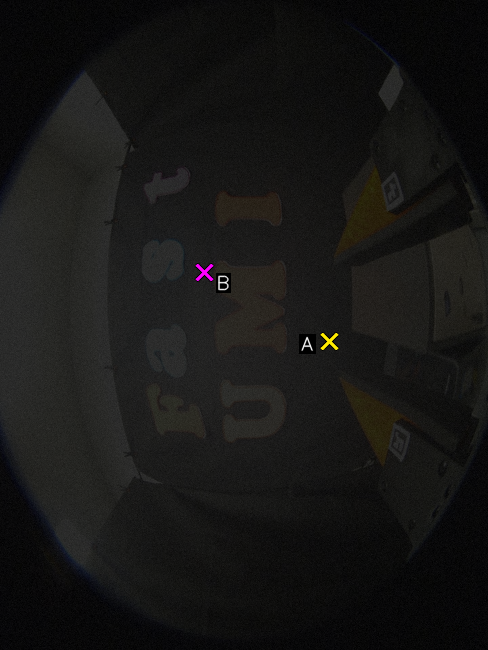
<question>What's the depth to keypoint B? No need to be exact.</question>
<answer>35 in</answer>
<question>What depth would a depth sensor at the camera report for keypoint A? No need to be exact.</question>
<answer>34 in</answer>
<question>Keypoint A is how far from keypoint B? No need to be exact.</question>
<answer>27 in</answer>
